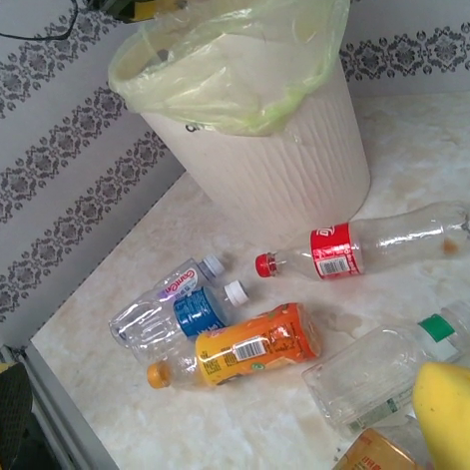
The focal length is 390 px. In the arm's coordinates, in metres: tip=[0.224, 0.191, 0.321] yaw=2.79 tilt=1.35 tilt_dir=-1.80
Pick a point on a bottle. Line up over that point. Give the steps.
Bottle: at (435, 231)
Going straight down, the gripper lands: below the picture
Offset right in the picture ≈ 0.116 m
Offset up in the picture ≈ 0.264 m
Picture right, in the arm's axes = (cos(yaw), sin(yaw)) = (cos(2.79), sin(2.79)) = (-0.939, 0.344)
Picture up, in the arm's axes = (-sin(yaw), cos(yaw)) = (-0.344, -0.939)
Move = offset right × picture right + offset up × picture up = 0.116 × (-0.939, 0.344) + 0.264 × (-0.344, -0.939) = (-0.200, -0.208) m
Goal = tip + move = (0.224, 0.191) + (-0.200, -0.208) = (0.024, -0.017) m
Length of the move = √((-0.200)² + (-0.208)²) = 0.289 m
Already lined up (within 0.02 m)? 0.289 ≥ 0.02, so no
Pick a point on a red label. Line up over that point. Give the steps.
Red label: at (333, 257)
Going straight down, the gripper lands: below the picture
Offset right in the picture ≈ 0.009 m
Offset up in the picture ≈ 0.272 m
Picture right, in the arm's axes = (cos(yaw), sin(yaw)) = (cos(2.79), sin(2.79)) = (-0.939, 0.344)
Picture up, in the arm's axes = (-sin(yaw), cos(yaw)) = (-0.344, -0.939)
Move = offset right × picture right + offset up × picture up = 0.009 × (-0.939, 0.344) + 0.272 × (-0.344, -0.939) = (-0.102, -0.252) m
Goal = tip + move = (0.224, 0.191) + (-0.102, -0.252) = (0.122, -0.061) m
Length of the move = √((-0.102)² + (-0.252)²) = 0.272 m
Already lined up (within 0.02 m)? 0.272 ≥ 0.02, so no
